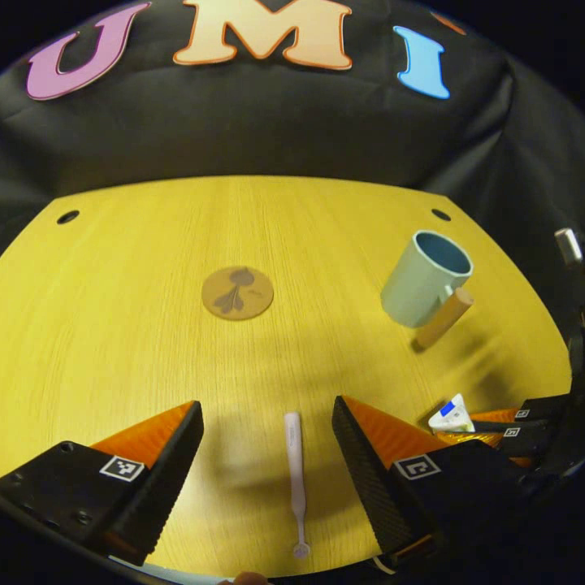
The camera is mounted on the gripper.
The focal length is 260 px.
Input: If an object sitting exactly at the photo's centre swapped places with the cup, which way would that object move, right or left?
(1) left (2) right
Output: (2) right
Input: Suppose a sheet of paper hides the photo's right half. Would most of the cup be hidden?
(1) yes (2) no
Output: (1) yes
